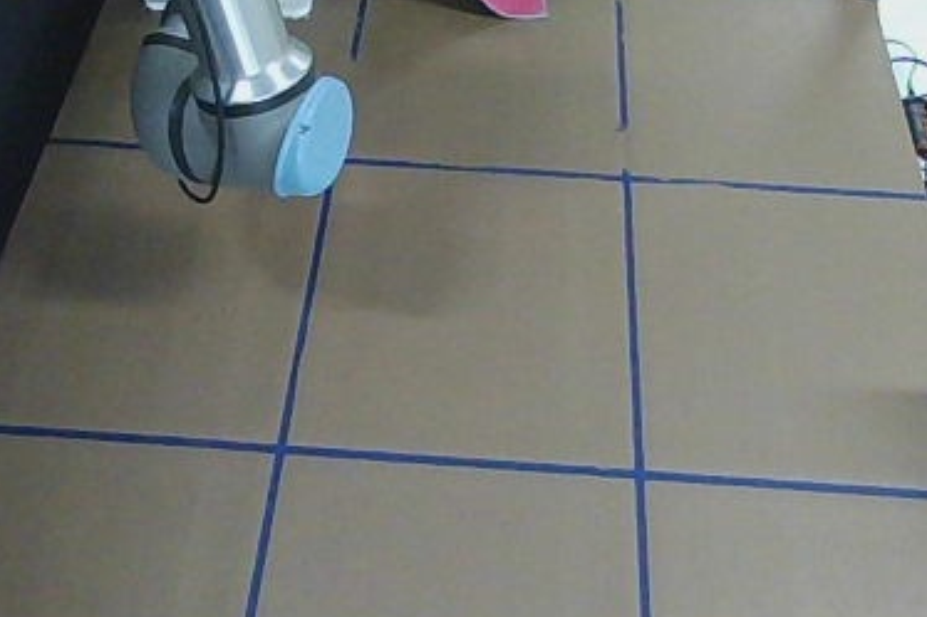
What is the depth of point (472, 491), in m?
0.99
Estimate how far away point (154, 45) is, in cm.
93.0
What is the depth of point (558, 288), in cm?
114.1
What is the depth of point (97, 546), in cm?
96.3
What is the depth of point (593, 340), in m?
1.10
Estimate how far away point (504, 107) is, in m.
1.31
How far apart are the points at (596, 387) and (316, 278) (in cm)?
36.9
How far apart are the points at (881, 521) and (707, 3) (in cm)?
79.4
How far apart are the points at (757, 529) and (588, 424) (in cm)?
20.5
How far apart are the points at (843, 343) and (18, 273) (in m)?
1.02
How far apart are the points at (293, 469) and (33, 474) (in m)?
0.29
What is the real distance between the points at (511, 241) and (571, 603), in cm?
43.4
